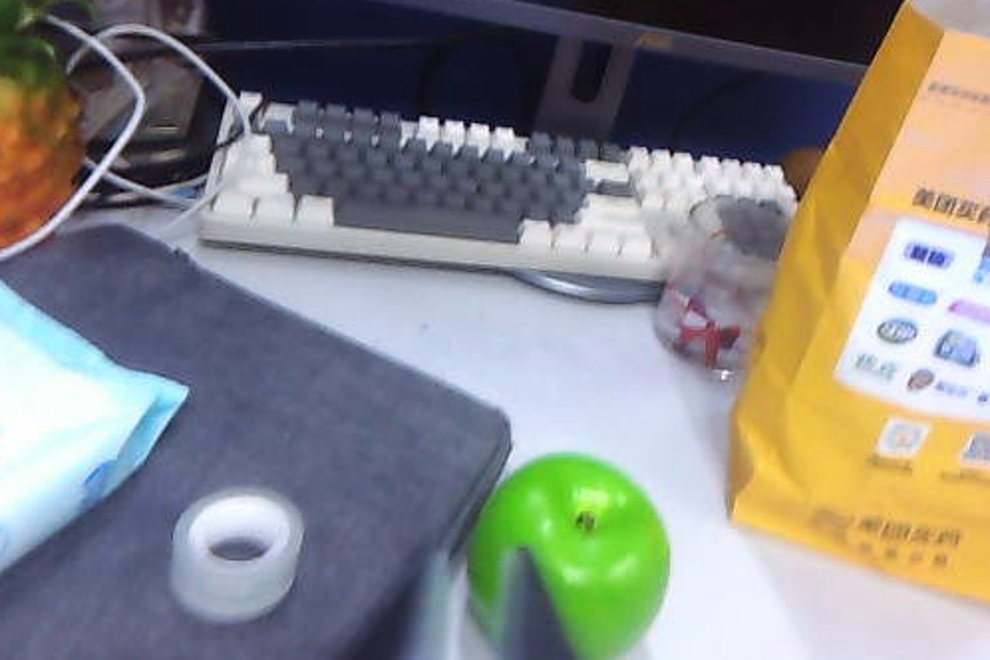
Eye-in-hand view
(1) Which way is the apple, left or right of the gripper jaws? Return JSON.
Solution: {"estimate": "right"}
(2) the wipes pack at (32, 424) less than 40 cm from the end effector fingertips
Return JSON.
Solution: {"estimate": true}
(3) how far ahead along the gripper direction is the apple
Use cm. Return JSON.
Solution: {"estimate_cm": 17.7}
